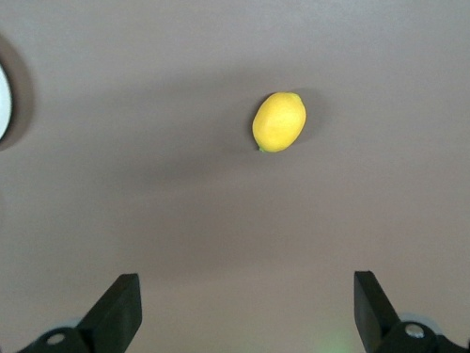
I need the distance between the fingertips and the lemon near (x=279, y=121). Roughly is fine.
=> 32 centimetres
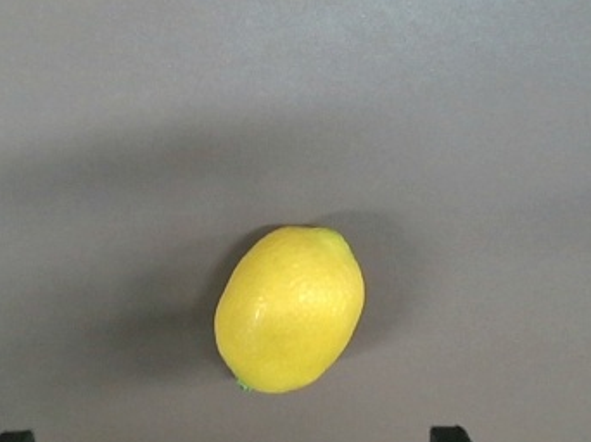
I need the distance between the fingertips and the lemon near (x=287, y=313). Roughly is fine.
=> 14 centimetres
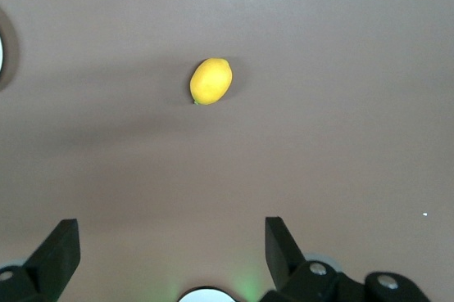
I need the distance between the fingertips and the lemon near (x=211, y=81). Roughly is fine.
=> 38 centimetres
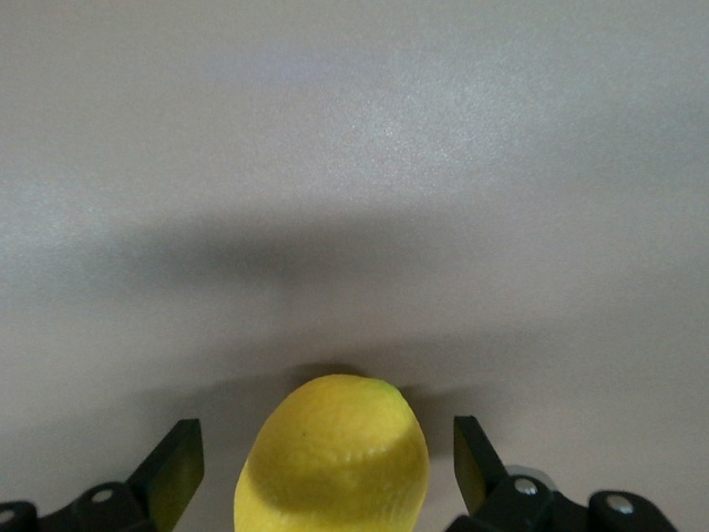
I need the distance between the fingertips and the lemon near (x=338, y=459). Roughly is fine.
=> 3 centimetres
